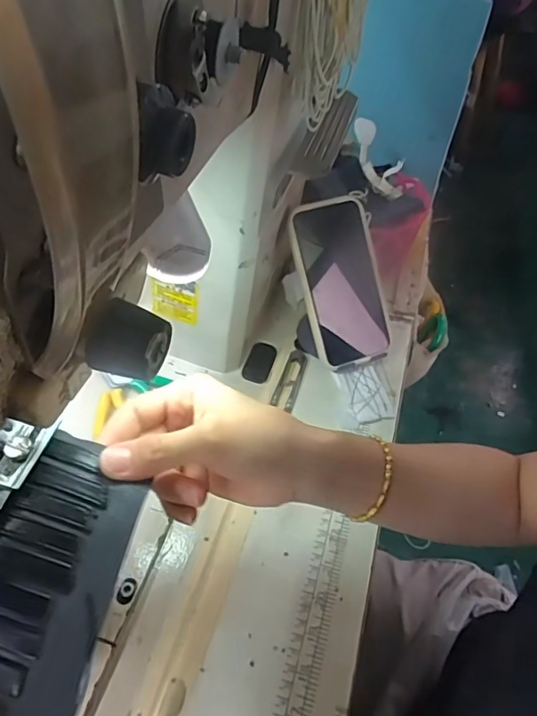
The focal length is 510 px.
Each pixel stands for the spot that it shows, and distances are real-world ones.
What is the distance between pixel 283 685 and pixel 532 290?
1.76m

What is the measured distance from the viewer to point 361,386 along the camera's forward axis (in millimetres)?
519

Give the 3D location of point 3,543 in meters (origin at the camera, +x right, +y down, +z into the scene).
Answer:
(-0.116, 0.081, 0.228)

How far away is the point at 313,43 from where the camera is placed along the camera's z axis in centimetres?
27.8

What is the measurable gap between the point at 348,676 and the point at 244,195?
1.127 ft

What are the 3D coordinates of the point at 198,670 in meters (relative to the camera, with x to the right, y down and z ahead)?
(-0.048, 0.218, 0.362)

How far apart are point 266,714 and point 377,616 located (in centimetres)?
21.7

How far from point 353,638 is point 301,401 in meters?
0.22

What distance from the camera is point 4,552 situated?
0.742 feet

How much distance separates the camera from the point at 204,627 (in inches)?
14.93

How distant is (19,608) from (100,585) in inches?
1.26

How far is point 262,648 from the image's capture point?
1.215 ft

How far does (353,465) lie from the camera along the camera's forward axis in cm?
30.0

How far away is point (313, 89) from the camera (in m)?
0.30

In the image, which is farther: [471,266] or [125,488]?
[471,266]

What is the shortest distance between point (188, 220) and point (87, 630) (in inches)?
7.15

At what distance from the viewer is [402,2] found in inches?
21.31

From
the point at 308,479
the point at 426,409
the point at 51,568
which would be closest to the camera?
the point at 51,568

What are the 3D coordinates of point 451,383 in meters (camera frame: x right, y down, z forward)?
(0.549, 0.075, 1.516)

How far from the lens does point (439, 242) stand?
1917 millimetres

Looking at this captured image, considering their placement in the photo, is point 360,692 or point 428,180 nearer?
point 360,692

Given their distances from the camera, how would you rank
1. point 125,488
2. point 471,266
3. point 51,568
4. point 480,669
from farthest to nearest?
point 471,266 → point 480,669 → point 125,488 → point 51,568

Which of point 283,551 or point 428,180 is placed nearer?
point 283,551
